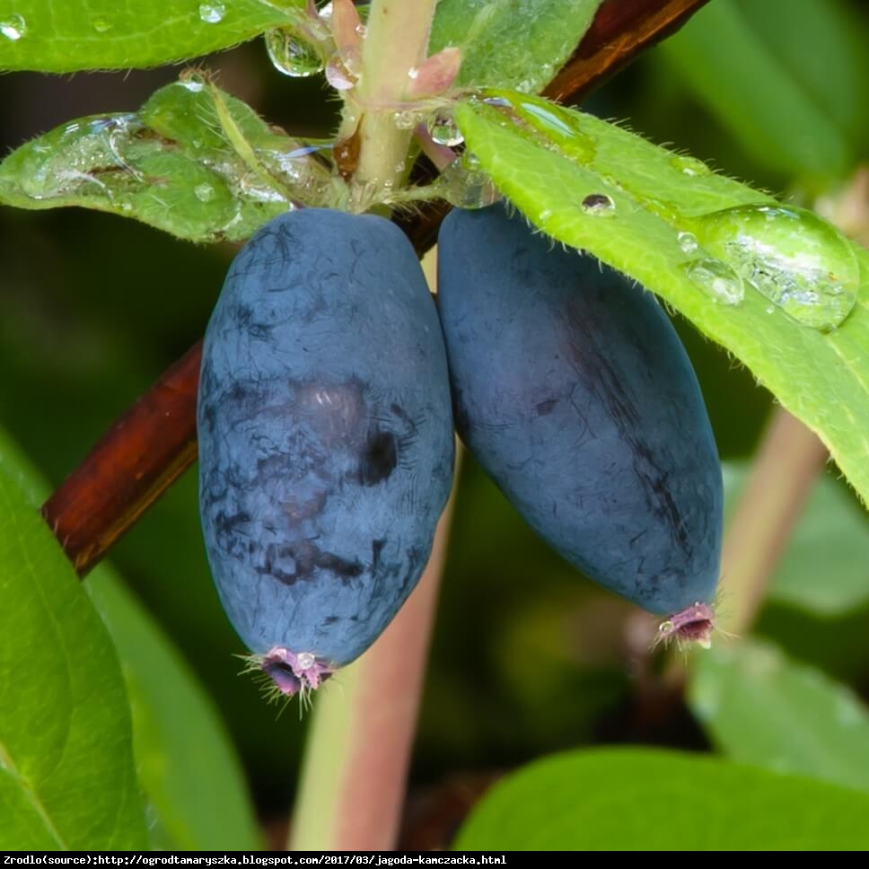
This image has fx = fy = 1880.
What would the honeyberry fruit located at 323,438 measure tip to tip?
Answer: Approximately 1.8 cm.
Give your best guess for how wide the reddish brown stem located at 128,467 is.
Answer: roughly 0.3 cm
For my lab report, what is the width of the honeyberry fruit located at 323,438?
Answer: It's about 1.0 cm across.
